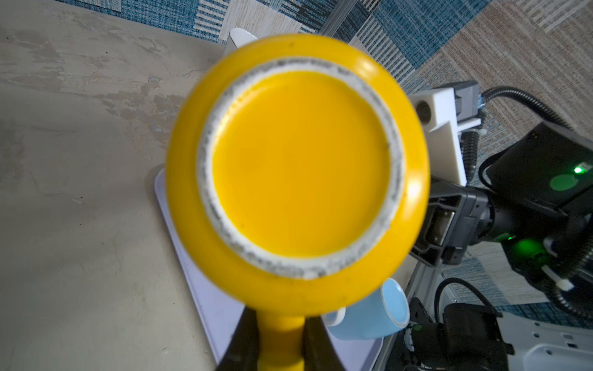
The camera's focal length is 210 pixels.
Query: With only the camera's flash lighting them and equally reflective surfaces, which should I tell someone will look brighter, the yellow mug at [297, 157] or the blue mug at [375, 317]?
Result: The yellow mug.
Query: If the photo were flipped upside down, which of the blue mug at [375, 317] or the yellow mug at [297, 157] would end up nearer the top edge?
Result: The blue mug.
